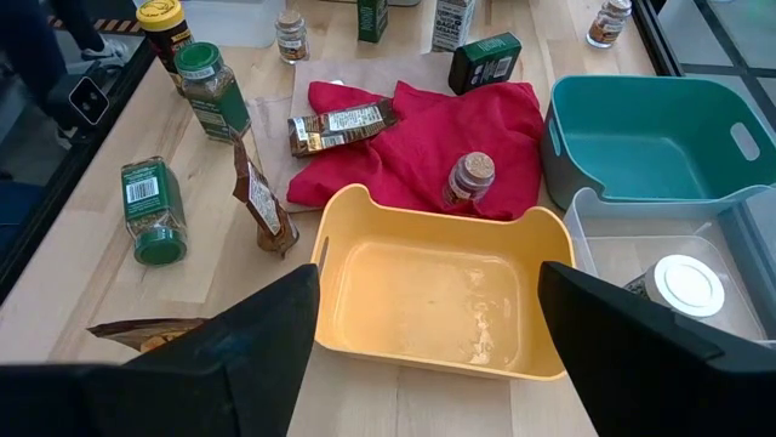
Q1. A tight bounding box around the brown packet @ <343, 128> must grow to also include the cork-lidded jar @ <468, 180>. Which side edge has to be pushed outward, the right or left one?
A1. right

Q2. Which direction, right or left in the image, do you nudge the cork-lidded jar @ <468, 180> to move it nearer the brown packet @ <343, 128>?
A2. left

